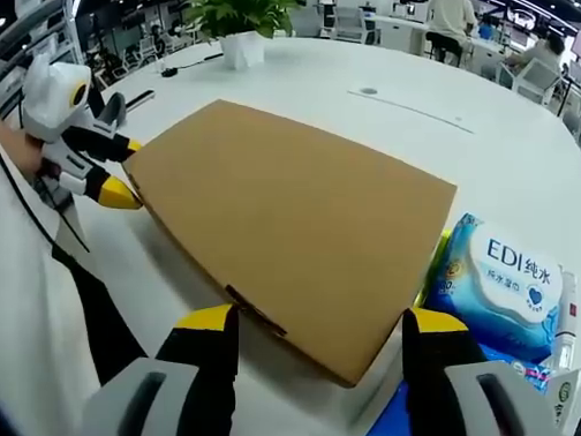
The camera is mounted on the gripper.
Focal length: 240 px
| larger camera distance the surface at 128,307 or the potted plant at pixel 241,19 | the potted plant at pixel 241,19 |
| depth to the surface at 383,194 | 0.15 m |
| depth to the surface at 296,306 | 0.11 m |
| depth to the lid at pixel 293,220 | 0.14 m |
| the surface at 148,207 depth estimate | 0.19 m |
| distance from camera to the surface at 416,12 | 2.90 m |
